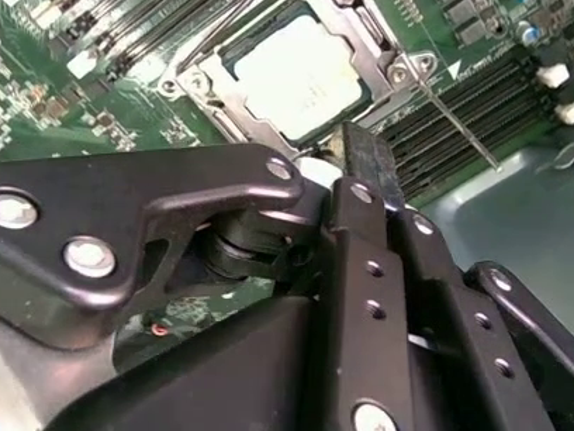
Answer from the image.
Q1. Where along the depth axis is the point at [498, 273], counting from the camera? No need to be exact.
A1. 0.12 metres

Q2. What is the distance between the point at [393, 379] and the point at [400, 241], measured point to point? No need to be exact.
A2. 0.05 metres

Q3. Tell me if the point at [540, 297] is nearer to the camera than 0.34 metres. Reply YES or NO.
A3. YES

